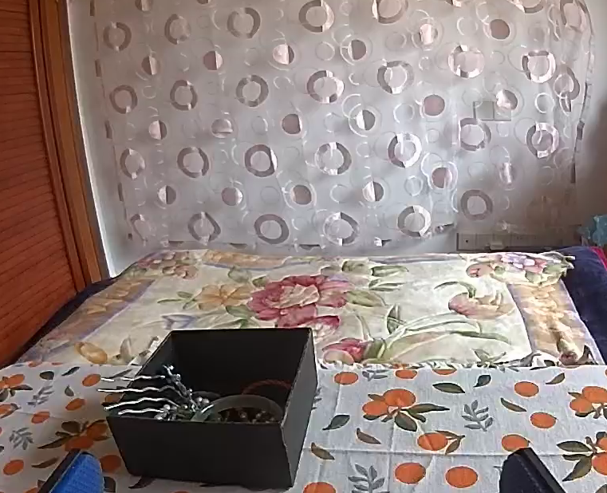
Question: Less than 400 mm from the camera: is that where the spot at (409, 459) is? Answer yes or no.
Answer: yes

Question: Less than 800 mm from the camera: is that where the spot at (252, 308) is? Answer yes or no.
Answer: no

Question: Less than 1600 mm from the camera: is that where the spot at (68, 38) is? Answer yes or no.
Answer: no

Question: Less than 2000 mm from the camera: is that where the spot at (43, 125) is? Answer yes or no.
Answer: yes

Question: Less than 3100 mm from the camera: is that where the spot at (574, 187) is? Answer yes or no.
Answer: yes

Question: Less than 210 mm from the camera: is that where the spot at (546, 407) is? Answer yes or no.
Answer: no

